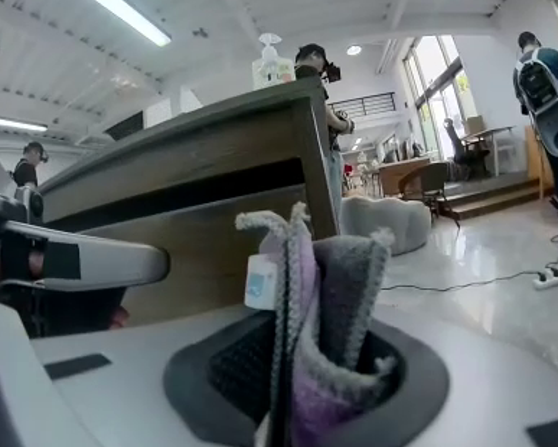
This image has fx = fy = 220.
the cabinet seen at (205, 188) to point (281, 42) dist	3.29 metres
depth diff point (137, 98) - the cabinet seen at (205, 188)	2.90 metres
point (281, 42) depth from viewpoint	2.40 metres
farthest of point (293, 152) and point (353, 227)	Point (353, 227)
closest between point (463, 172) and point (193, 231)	Point (193, 231)
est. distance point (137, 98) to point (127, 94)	0.22 metres
